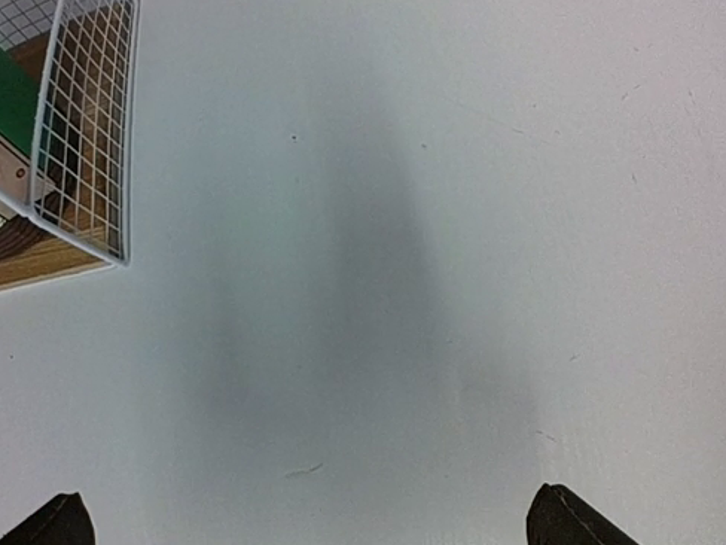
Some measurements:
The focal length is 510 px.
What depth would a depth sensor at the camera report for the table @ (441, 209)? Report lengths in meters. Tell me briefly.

0.24 meters or so.

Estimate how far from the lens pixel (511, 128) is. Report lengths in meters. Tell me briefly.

The camera is 0.25 meters from pixel (511, 128).

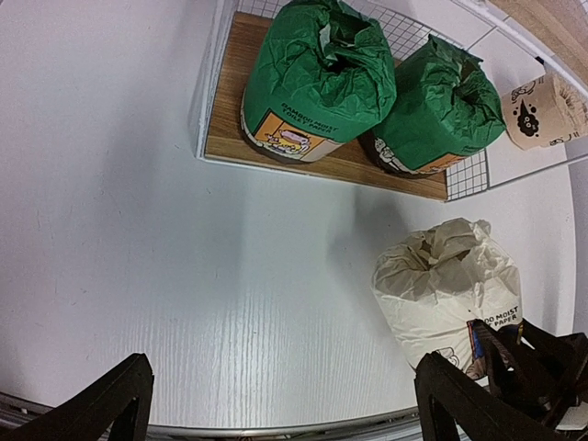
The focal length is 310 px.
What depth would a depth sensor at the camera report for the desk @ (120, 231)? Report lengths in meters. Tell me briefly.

0.26 meters or so.

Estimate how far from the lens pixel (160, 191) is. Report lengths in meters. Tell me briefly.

The camera is 0.28 meters from pixel (160, 191).

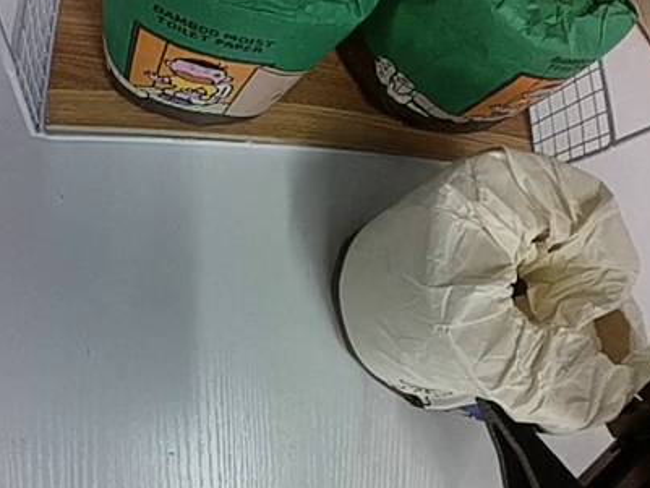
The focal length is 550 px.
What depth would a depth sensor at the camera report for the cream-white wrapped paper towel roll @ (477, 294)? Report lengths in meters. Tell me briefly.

0.19 meters or so.

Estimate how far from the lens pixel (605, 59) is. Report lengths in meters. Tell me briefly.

The camera is 0.41 meters from pixel (605, 59).

